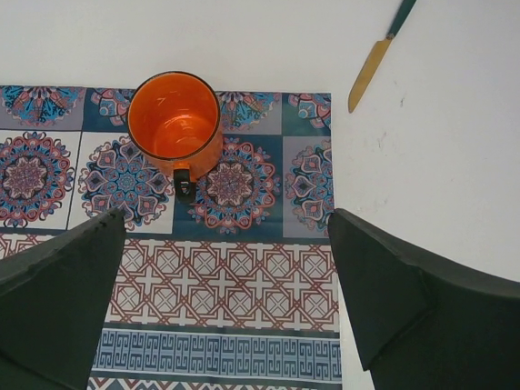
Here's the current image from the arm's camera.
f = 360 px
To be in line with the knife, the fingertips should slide 0.181 m to the right.
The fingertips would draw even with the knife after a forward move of 0.308 m.
